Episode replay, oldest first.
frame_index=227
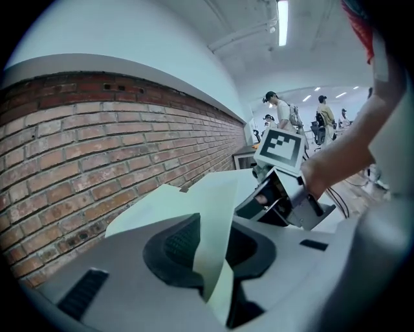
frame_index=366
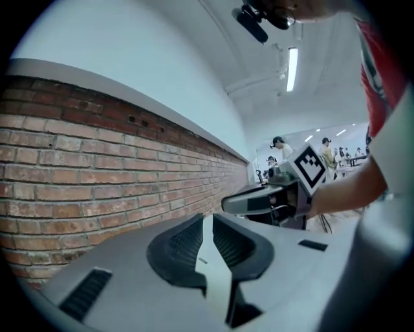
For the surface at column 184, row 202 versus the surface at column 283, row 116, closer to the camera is the surface at column 184, row 202.
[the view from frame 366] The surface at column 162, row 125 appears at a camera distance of 57.4 cm.
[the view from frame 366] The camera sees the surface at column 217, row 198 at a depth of 106.8 cm.
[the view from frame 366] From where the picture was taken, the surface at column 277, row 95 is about 201.6 cm away.
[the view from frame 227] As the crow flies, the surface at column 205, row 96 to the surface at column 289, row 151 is 96.2 cm.
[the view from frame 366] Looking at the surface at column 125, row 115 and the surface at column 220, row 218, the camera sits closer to the surface at column 220, row 218.
